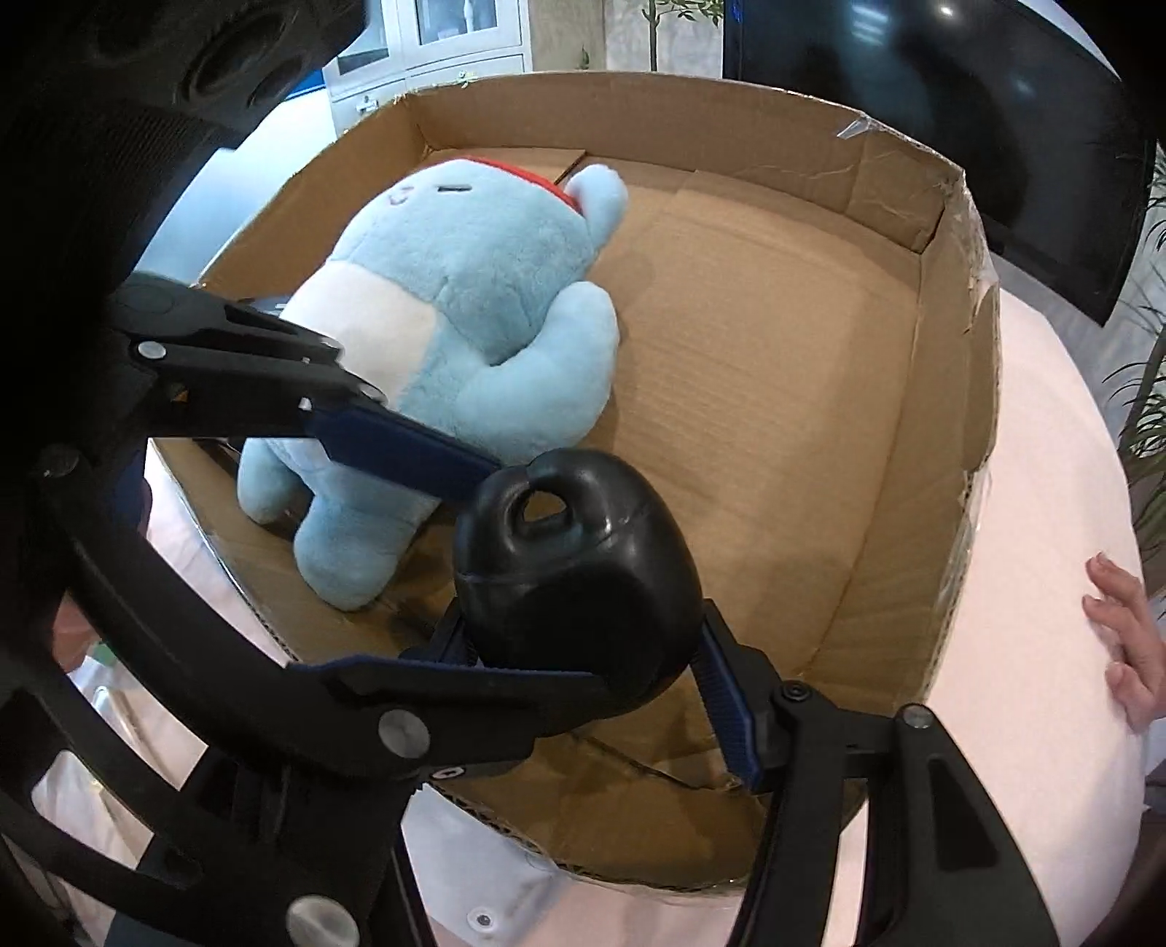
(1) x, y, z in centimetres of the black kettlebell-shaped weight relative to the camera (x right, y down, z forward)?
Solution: (0.3, 2.1, 9.0)
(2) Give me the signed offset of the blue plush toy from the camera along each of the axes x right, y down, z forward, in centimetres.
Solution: (-4.5, -6.8, 15.0)
